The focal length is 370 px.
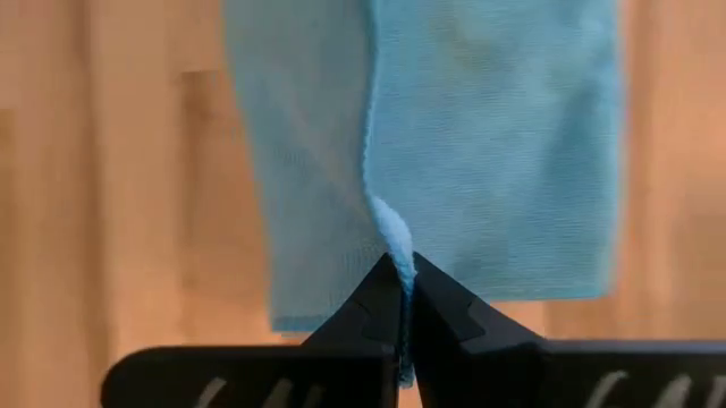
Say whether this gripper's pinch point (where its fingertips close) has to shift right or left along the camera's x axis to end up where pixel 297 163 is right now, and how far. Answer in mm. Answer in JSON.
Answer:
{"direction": "left", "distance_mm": 44}

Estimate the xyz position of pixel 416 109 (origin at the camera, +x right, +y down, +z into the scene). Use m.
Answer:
(0.024, -0.046, 0.174)

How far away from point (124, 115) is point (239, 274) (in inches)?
3.94

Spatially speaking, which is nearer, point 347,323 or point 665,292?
point 347,323

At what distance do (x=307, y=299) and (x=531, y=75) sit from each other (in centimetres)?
15.3

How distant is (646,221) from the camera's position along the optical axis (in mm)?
178

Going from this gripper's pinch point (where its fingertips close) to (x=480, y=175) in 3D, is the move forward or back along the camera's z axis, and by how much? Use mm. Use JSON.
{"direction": "forward", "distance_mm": 65}

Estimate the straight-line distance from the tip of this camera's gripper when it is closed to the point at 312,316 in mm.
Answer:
89

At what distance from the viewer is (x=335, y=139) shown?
6.89 inches

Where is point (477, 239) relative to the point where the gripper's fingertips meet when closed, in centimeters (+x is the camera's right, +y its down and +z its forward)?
(4.2, -0.2, 6.6)

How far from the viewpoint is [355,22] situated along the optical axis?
172mm

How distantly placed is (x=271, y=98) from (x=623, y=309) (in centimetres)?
20.2

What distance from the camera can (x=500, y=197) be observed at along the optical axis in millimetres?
175

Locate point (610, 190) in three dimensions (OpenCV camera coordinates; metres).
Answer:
(0.119, -0.007, 0.177)

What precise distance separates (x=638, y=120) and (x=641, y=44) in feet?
0.122

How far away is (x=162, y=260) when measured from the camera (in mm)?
184

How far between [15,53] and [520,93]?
0.830ft

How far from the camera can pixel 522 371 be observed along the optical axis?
0.039 m

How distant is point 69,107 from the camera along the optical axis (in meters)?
0.185

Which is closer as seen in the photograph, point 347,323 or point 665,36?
point 347,323

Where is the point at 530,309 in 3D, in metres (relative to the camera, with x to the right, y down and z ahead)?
(0.080, 0.051, 0.179)

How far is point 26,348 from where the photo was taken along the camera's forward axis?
0.612 ft

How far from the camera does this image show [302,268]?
18.2cm

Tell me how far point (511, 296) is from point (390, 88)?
0.115 meters
